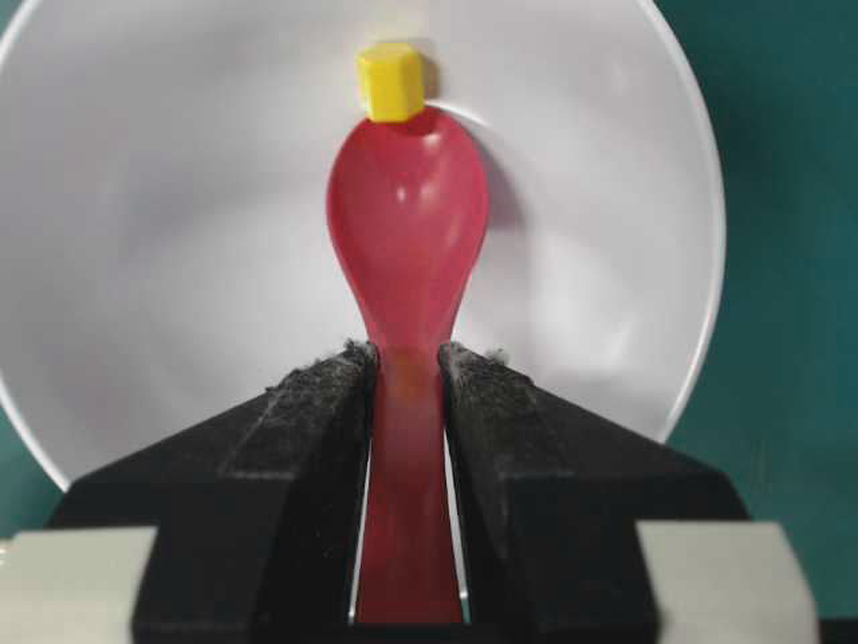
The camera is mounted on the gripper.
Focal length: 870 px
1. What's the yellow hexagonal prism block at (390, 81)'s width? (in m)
0.016
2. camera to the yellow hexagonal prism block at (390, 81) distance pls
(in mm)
197
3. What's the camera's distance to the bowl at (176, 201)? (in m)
0.220
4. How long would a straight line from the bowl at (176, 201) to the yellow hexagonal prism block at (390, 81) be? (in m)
0.064
